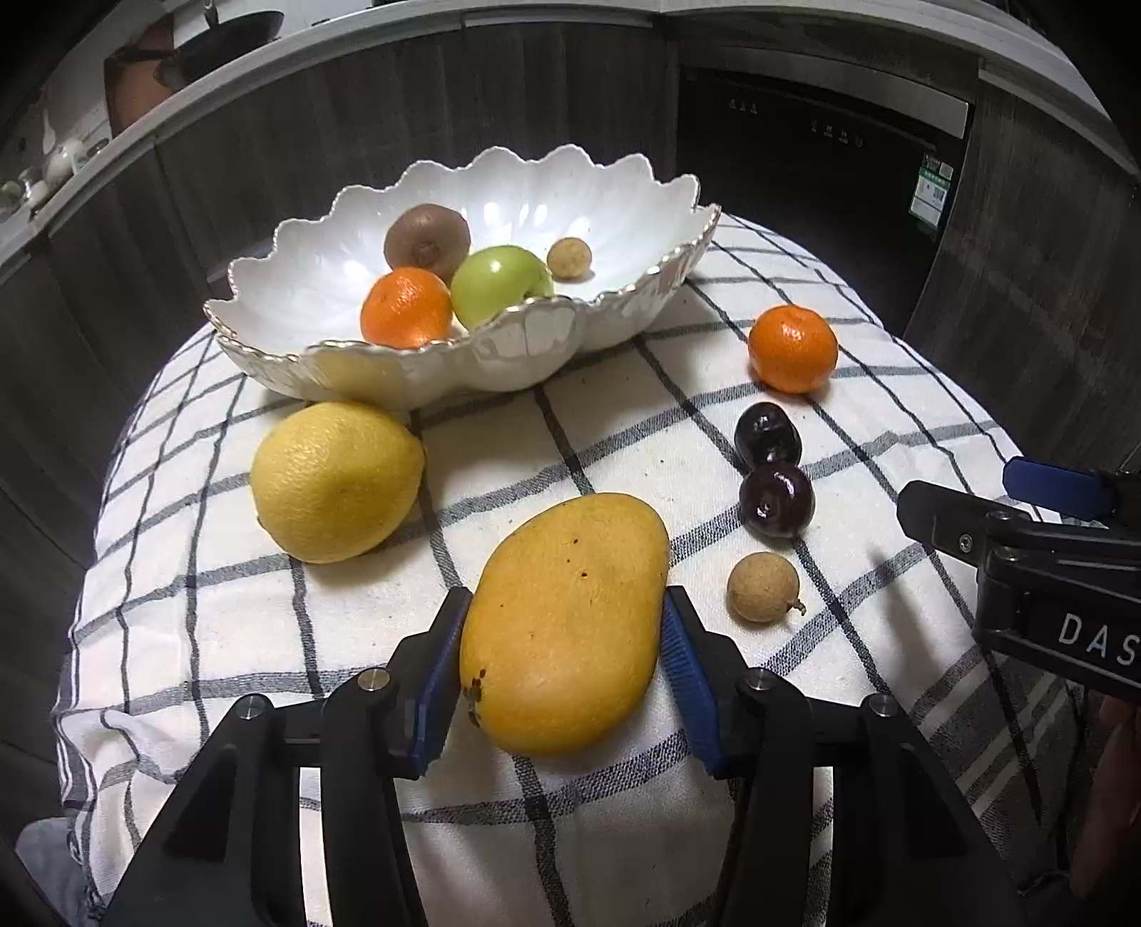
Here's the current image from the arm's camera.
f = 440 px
- For the white scalloped bowl at (x=291, y=320) to come early in a sideways sweep across the picture, which side should the sweep start on, left or right?
- Left.
- If a plate must go to the right of both the mango at (x=564, y=616) and the lemon at (x=334, y=478) in the image, which one must it go beside, the mango at (x=564, y=616) or the lemon at (x=334, y=478)?
- The mango.
- If you faced the camera, which of your ears, left or right, would be nearer to the small brown fruit at (x=762, y=584)?
- Left.
- For someone standing across from the camera and looking straight back at it, is the lemon at (x=334, y=478) to the left or right of the small brown fruit at (x=762, y=584)?
- Right.
- Which would take less wrapping paper to cover completely, the small brown fruit at (x=762, y=584) or the mango at (x=564, y=616)?
- The small brown fruit.
- Shooting from very close at one fixed distance, which of the lemon at (x=334, y=478) or the small brown fruit at (x=762, y=584) would need fewer photos stitched together to cover all of it?
- The small brown fruit.
